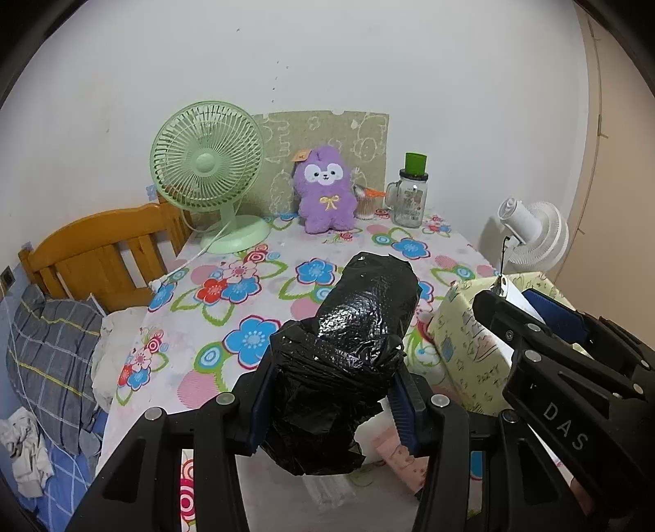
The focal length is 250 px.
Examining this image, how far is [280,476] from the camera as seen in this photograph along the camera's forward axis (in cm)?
19.4

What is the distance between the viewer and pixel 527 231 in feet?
2.06

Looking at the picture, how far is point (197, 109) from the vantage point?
302 mm

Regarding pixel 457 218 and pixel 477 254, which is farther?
pixel 457 218

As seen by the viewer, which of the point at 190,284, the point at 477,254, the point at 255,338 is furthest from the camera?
the point at 477,254

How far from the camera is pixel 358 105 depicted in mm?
526

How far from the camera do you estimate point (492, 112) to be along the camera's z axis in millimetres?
543

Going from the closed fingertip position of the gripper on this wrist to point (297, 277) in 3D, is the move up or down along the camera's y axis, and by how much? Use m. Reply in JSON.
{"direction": "up", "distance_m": 0.050}

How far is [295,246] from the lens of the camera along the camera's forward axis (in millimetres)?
533

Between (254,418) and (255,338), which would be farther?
(255,338)

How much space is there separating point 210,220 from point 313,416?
690 millimetres

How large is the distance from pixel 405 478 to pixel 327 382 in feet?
0.60

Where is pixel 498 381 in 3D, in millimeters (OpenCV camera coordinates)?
(157, 89, 185)

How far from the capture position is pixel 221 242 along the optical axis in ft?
1.69

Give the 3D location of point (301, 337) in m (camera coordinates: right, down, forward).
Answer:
(-0.011, 0.020, 0.096)

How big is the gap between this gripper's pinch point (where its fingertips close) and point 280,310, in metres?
0.26

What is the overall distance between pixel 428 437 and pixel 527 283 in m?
0.36

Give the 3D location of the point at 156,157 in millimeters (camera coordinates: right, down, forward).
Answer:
(-308, -229, 326)

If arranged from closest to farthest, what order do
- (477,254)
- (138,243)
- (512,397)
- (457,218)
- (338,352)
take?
1. (512,397)
2. (338,352)
3. (477,254)
4. (138,243)
5. (457,218)

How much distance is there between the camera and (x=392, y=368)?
9.3 cm

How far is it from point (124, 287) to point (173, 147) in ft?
2.01

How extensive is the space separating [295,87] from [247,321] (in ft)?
1.81

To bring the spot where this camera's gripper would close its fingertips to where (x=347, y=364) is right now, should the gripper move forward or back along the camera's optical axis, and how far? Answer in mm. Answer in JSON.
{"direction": "back", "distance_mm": 41}

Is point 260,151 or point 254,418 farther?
point 260,151

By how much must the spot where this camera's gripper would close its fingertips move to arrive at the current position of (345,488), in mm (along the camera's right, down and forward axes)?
(15, 161, 55)

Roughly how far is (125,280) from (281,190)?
2.023 feet

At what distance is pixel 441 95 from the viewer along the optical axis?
1.689 ft
